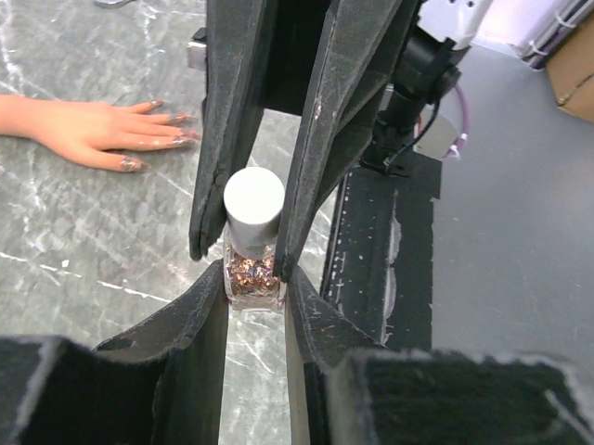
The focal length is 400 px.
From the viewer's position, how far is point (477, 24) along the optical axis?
41.6 cm

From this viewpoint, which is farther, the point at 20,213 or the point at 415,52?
the point at 415,52

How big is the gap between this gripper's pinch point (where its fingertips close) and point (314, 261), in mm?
299

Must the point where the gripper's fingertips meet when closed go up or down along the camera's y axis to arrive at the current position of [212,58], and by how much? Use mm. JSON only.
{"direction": "up", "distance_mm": 58}

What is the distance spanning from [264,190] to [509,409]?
2.86 inches

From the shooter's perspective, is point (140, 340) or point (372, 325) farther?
point (372, 325)

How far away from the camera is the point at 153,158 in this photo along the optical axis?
0.46m

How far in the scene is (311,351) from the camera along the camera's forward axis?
72mm

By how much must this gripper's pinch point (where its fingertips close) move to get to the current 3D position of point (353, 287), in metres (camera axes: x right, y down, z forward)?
(0.074, 0.053, 0.289)

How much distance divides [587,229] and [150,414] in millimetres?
652

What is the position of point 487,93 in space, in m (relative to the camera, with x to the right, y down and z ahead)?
(0.307, -0.209, 0.659)

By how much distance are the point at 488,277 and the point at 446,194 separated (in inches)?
4.63

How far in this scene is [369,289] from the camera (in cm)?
44.1

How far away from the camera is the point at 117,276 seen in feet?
1.27

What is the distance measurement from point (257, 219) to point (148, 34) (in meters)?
0.57

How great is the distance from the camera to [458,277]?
0.47 m

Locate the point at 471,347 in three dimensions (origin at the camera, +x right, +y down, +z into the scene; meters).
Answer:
(0.187, 0.134, 0.436)

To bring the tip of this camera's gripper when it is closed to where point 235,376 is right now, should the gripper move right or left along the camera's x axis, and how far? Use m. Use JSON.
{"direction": "left", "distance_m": 0.044}

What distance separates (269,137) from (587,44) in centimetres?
54.0

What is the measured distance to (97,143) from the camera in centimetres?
42.6

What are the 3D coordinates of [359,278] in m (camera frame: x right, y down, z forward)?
(0.068, 0.062, 0.446)

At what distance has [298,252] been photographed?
10.0 cm

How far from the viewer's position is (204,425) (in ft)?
0.31

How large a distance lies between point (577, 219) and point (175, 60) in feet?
1.96

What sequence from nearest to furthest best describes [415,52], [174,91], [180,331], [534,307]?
[180,331]
[415,52]
[534,307]
[174,91]

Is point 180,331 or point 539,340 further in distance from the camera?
point 539,340

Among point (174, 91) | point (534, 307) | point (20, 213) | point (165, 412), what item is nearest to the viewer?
point (165, 412)
